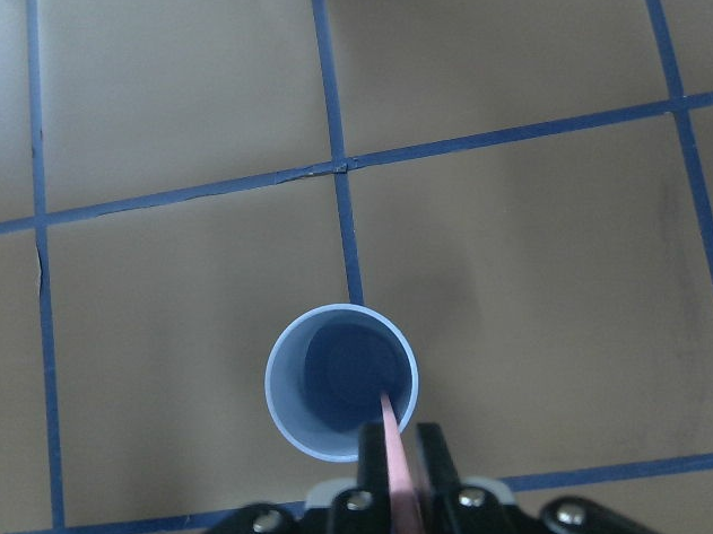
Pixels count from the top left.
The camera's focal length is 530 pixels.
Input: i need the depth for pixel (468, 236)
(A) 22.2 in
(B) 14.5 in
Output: (B)
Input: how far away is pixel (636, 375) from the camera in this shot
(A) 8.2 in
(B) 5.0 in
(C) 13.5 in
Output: (C)
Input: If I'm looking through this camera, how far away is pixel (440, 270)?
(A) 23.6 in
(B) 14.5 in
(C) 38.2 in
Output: (B)
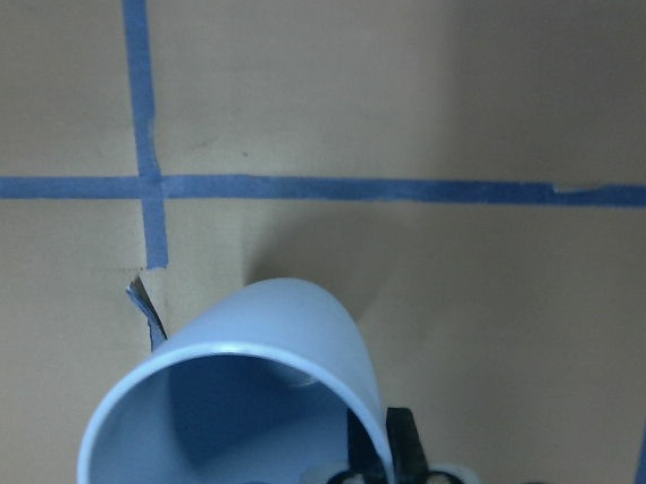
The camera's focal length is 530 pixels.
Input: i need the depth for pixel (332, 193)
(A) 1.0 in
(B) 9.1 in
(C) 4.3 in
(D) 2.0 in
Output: (B)
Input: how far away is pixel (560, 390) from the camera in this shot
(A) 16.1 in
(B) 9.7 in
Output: (B)
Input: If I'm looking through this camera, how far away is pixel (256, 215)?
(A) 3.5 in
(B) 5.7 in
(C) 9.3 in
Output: (C)
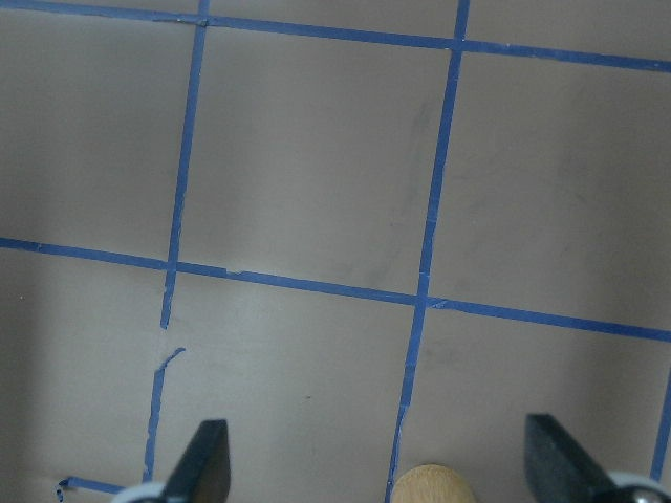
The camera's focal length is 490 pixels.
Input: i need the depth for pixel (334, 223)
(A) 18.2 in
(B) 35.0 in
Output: (A)
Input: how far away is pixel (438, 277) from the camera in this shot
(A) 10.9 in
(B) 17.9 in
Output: (B)
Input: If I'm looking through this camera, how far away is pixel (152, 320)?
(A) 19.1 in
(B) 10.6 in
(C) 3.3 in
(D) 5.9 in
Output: (A)
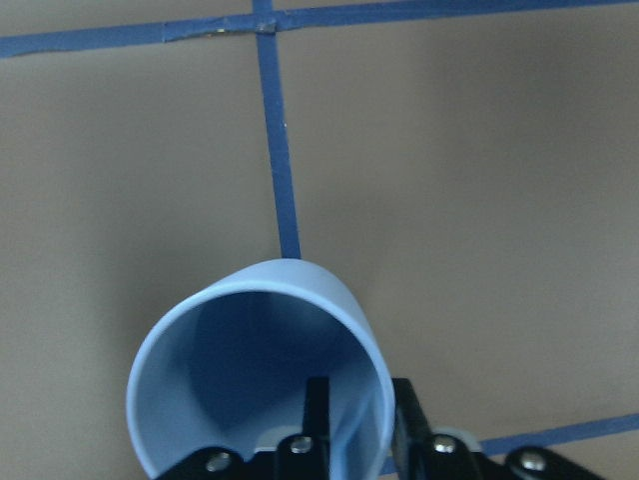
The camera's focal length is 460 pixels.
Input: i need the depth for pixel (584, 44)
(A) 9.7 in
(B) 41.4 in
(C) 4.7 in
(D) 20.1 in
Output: (A)
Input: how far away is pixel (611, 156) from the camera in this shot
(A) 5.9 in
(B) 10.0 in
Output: (B)
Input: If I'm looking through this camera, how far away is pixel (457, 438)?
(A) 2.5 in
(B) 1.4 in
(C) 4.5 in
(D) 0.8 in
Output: (C)
